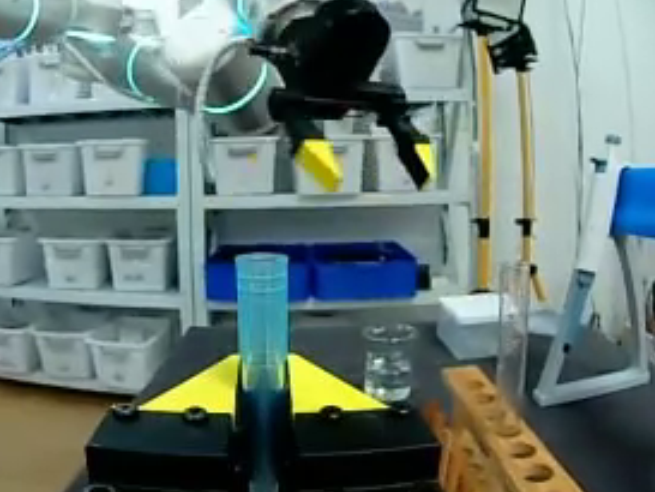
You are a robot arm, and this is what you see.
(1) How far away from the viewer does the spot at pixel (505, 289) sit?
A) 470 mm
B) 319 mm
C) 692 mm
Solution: B) 319 mm
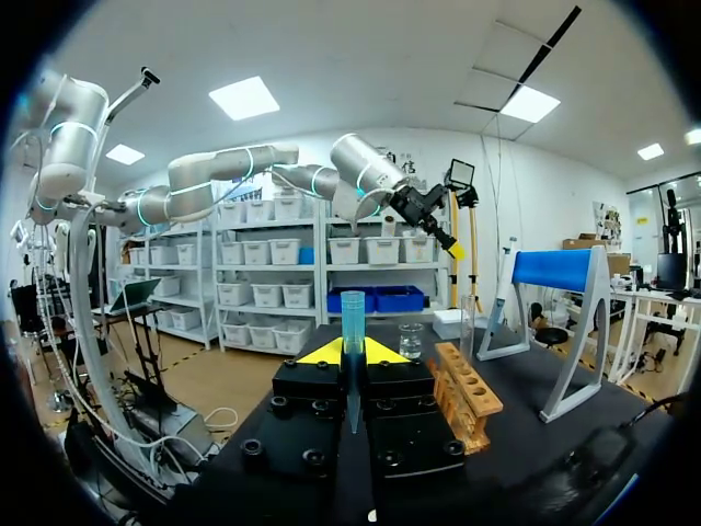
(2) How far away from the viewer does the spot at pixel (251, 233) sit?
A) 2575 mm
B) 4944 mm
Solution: A) 2575 mm
